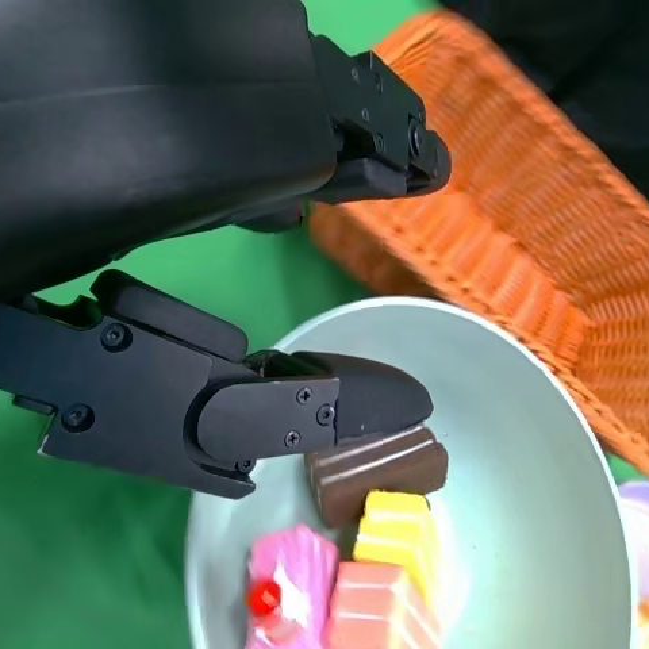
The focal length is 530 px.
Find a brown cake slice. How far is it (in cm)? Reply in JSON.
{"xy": [373, 475], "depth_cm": 24.9}
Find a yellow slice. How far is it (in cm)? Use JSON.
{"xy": [399, 536], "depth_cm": 22.9}
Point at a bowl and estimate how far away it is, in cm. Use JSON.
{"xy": [542, 487], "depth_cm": 28.0}
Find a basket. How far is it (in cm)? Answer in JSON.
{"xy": [555, 242], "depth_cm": 41.1}
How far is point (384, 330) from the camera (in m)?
0.24
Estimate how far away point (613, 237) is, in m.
0.40
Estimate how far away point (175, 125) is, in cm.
7.2
